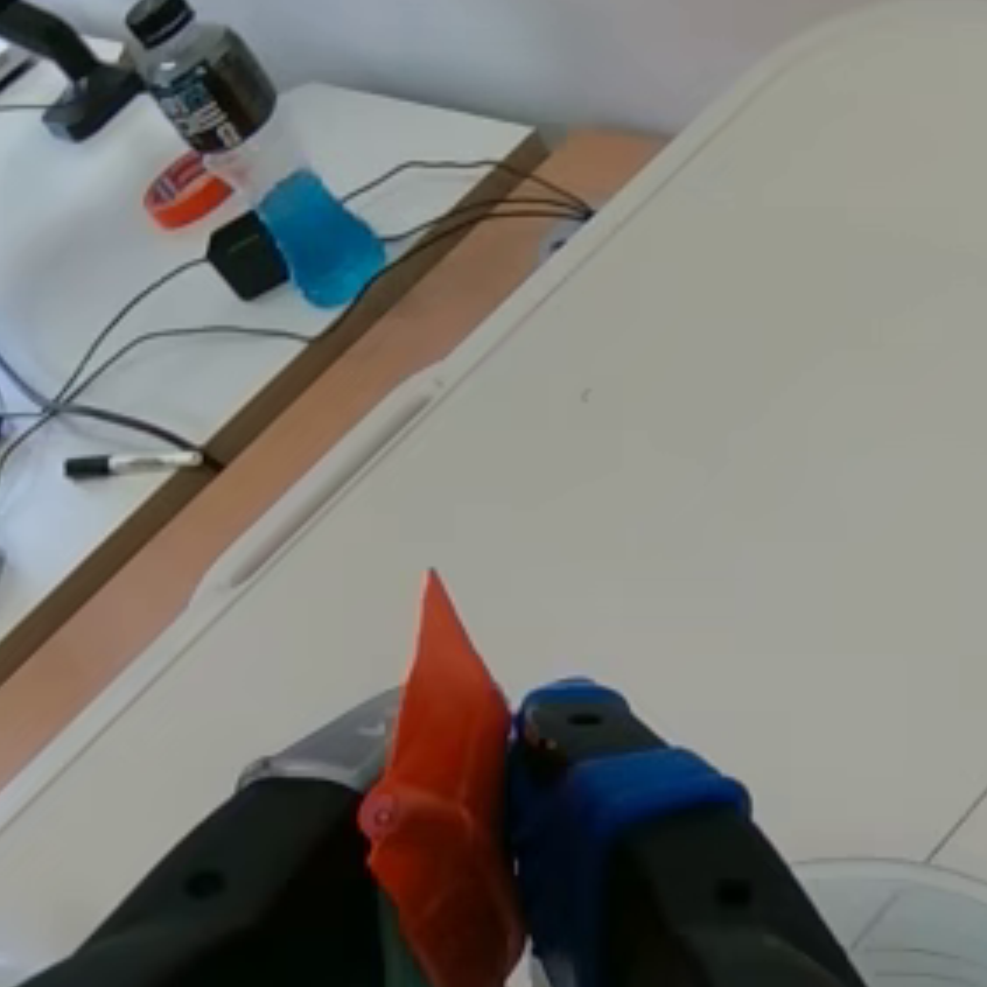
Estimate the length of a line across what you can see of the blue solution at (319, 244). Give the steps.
Physical size: about 8.7 cm
Opposite edges: (268, 193), (362, 287)
Size in pixels = sqrt((362 - 268)^2 + (287 - 193)^2) = 133 px
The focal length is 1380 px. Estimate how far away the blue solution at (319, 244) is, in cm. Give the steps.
Distance from the camera = focal length * physical size / size in pixels = 1380 * 8.7 / 133 = 90.3 cm
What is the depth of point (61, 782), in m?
0.432
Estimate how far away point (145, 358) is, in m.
1.046
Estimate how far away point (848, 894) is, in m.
0.216
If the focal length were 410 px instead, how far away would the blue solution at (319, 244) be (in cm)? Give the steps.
Distance from the camera = focal length * physical size / size in pixels = 410 * 8.7 / 133 = 26.8 cm
